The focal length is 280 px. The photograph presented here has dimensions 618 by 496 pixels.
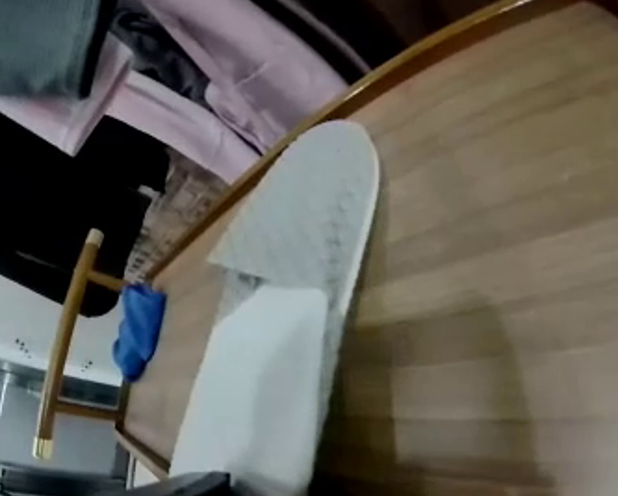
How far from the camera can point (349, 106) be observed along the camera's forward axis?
0.677ft

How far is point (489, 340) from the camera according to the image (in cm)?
8.7

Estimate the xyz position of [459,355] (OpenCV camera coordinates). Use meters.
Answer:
(0.055, 0.035, 0.091)

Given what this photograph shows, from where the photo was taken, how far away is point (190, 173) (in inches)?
34.23

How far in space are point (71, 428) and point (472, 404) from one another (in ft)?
9.40

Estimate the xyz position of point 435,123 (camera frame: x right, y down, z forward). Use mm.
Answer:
(66, -68, 149)

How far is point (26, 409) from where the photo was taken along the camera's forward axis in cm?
136.0

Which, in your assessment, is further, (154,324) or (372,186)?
(154,324)

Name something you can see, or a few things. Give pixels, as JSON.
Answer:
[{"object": "slipper", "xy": [290, 307]}, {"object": "shelf", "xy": [561, 272]}]

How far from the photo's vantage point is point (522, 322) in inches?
3.25

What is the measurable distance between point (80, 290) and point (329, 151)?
17.68 inches

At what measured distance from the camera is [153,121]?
14.94 inches

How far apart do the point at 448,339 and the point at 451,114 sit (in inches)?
4.52

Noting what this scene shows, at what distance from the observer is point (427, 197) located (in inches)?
5.23

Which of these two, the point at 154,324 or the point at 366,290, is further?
the point at 154,324

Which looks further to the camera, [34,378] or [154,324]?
[34,378]

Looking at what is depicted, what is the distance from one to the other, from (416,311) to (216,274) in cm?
20.3

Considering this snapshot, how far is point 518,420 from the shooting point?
0.222 ft
